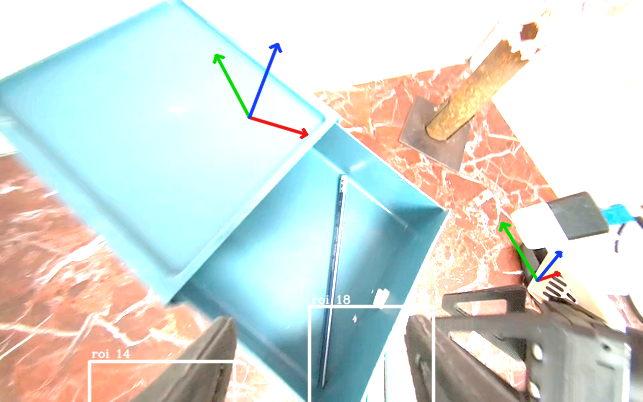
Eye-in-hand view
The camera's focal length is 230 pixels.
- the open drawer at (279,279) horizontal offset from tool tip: Left by 4.0 cm
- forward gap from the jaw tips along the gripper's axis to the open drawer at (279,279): 10.0 cm
